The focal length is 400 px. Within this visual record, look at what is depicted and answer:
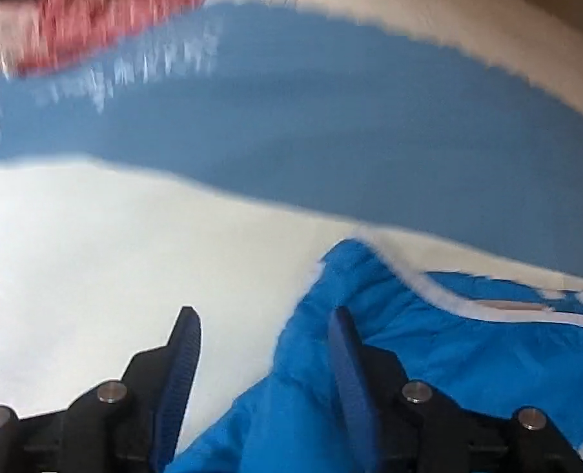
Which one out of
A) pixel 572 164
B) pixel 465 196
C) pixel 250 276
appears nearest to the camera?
pixel 250 276

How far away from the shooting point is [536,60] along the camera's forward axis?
0.501 metres

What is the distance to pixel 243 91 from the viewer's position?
297 mm

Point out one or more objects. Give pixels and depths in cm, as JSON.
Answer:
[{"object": "bed", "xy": [5, 283], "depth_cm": 18.4}, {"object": "blue jacket", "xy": [489, 380], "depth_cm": 18.0}]

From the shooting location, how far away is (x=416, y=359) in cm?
18.3

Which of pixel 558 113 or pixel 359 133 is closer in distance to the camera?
pixel 359 133

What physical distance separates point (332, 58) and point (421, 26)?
0.632 ft

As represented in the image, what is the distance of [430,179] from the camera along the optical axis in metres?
0.288

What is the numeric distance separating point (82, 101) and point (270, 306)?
0.700 ft

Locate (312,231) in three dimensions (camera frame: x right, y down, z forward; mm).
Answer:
(13, -3, 241)

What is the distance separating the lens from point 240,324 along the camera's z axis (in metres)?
0.203

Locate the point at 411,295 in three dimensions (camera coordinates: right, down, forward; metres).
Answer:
(0.062, 0.030, 0.196)

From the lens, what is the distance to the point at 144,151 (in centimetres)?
24.7

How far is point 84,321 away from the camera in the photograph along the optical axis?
185 millimetres

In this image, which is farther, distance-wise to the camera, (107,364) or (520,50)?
(520,50)

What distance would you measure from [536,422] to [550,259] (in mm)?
263

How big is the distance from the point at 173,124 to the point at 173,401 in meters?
0.223

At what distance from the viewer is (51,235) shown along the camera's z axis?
20.5cm
